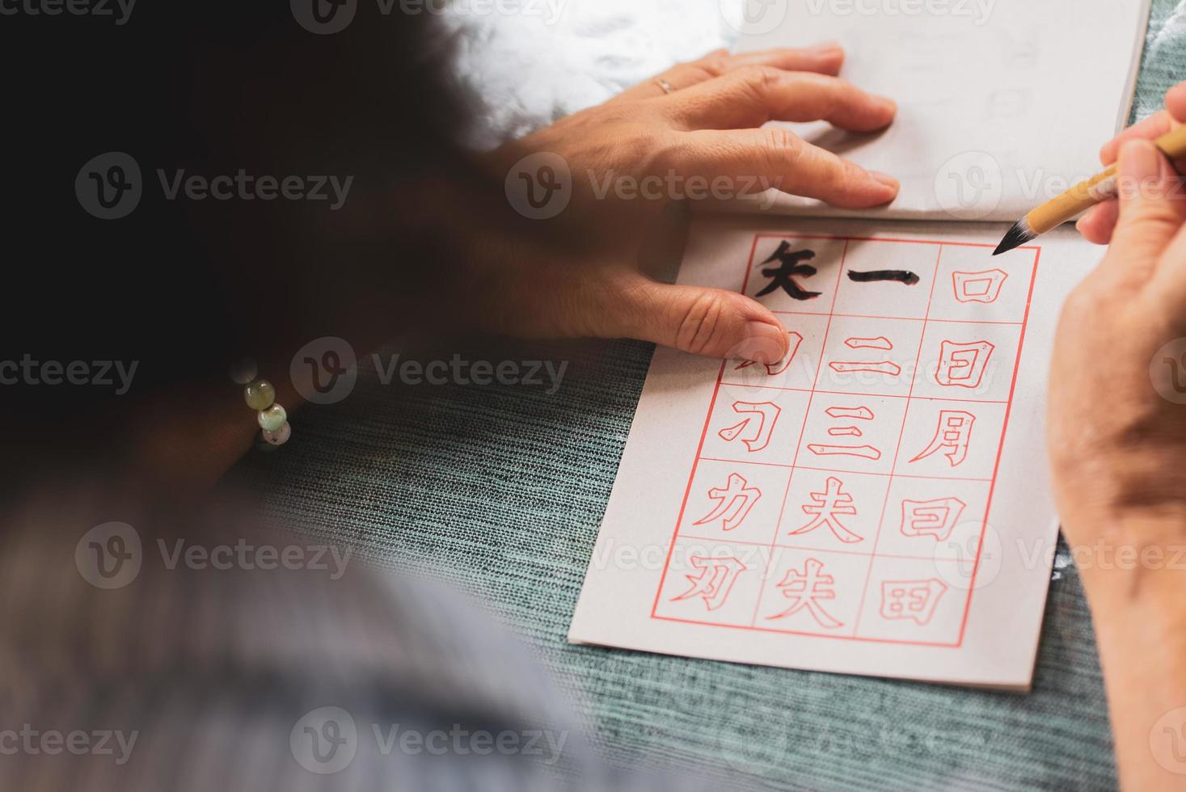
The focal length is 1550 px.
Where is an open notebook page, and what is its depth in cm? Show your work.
Location: (847, 458)
Endpoints: (687, 654), (1061, 230)
Apparent span = √((1061 - 687)² + (654 - 230)²) = 565 px
Physical span ≈ 21.0 cm
Depth = focal length · physical span / apparent span = 1550 · 21.0 / 565 = 57.6 cm
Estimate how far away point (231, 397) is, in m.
0.646
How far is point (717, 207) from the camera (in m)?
0.666
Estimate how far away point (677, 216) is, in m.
0.672
